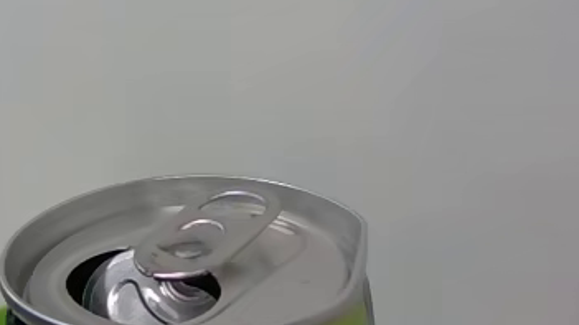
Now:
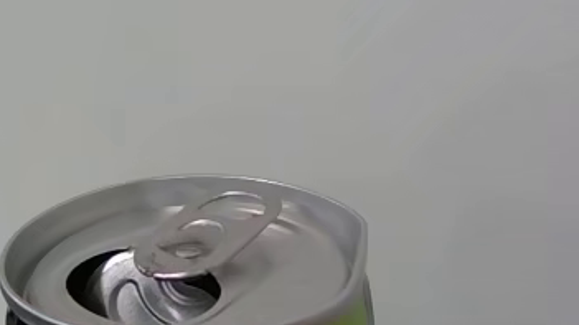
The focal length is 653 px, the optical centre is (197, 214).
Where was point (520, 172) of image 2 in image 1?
[339, 108]
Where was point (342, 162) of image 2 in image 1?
[263, 112]
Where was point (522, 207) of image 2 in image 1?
[341, 126]
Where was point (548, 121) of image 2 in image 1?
[348, 80]
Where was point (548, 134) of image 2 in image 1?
[349, 87]
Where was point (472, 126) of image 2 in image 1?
[319, 85]
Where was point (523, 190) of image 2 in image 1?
[341, 117]
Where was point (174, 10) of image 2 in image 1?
[177, 28]
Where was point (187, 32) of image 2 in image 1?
[184, 40]
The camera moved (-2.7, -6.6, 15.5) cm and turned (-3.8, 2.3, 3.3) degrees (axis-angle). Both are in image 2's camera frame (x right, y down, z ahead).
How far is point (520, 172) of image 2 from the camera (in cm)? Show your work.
In image 1: (339, 108)
Lens distortion: small
Without the rotation = (339, 108) rotated by (3.8, -2.3, -3.3) degrees = (306, 57)
Shift in x = 306 - 520 = -214 px
Pixels from centre = 306 - 197 = 109 px
Depth = (focal length × move right - pixels from centre × move ahead) / shift = (653 × (-2.7) - 109 × 15.5) / (-214) = (-1763.1 - 1689.5) / (-214) = -3452.6 / (-214) = 16.1 cm
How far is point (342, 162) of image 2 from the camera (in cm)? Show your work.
In image 1: (263, 112)
Lens distortion: small
Without the rotation = (263, 112) rotated by (3.8, -2.3, -3.3) degrees = (230, 65)
Shift in x = 230 - 342 = -112 px
Pixels from centre = 230 - 197 = 33 px
Depth = (focal length × move right - pixels from centre × move ahead) / shift = (653 × (-2.7) - 33 × 15.5) / (-112) = (-1763.1 - 511.5) / (-112) = -2274.6 / (-112) = 20.3 cm
